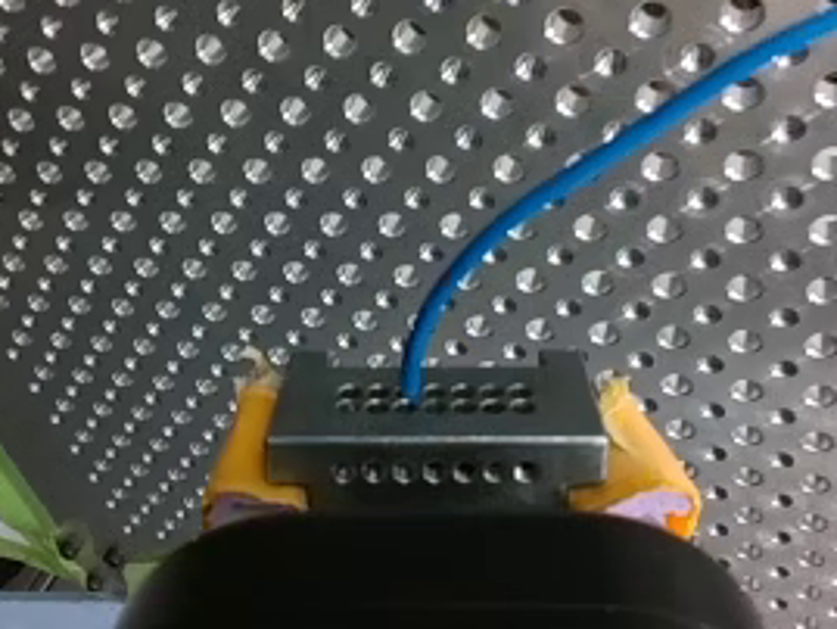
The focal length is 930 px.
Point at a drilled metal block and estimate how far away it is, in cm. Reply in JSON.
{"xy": [499, 443], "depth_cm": 12.0}
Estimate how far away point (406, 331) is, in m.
0.311
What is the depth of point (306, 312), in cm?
32.3
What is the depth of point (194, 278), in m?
0.327
